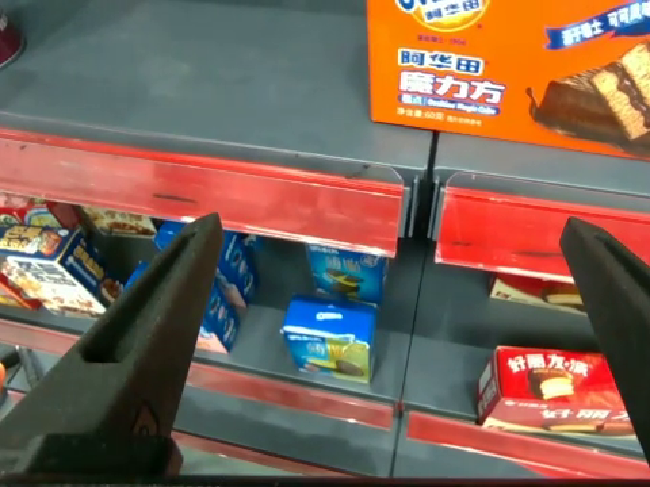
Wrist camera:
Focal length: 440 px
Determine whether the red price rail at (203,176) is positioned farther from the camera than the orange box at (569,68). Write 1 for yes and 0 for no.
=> 1
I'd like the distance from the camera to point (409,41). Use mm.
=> 197 mm
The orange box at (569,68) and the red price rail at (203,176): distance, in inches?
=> 7.4 in
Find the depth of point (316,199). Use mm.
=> 236 mm
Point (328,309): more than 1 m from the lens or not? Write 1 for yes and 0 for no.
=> 0
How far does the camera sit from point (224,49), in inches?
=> 11.7 in
